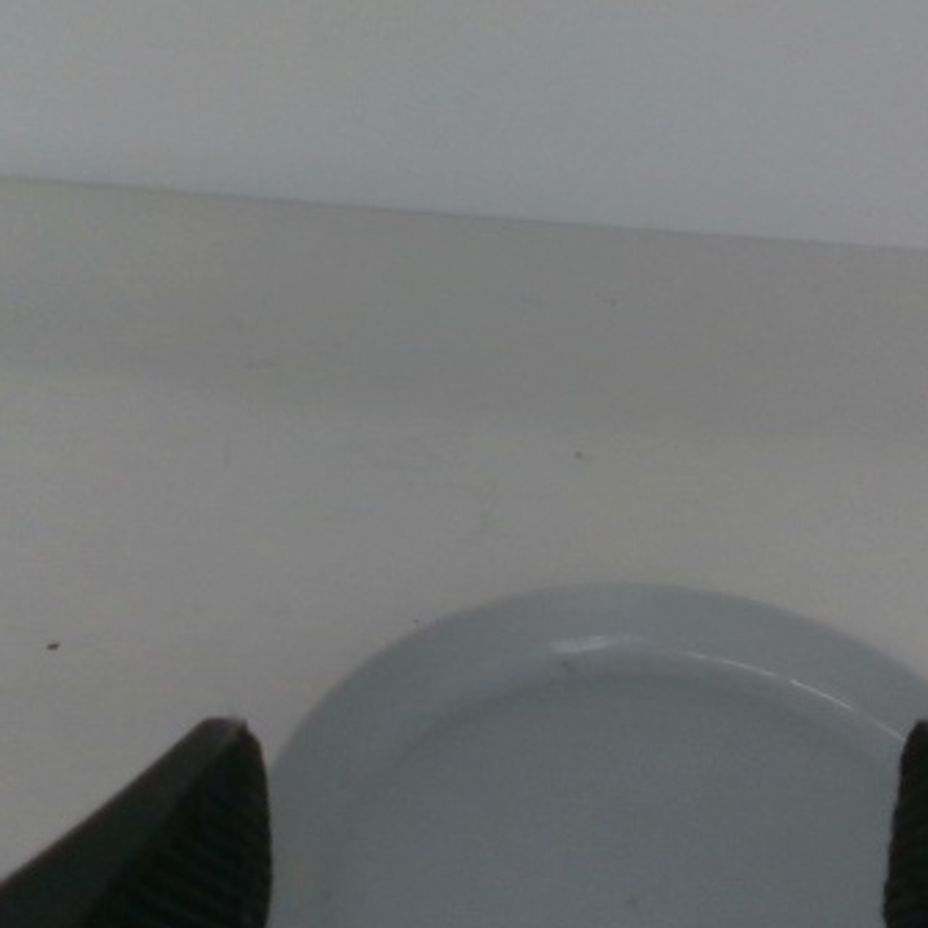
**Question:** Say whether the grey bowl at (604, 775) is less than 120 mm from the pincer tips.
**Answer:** no

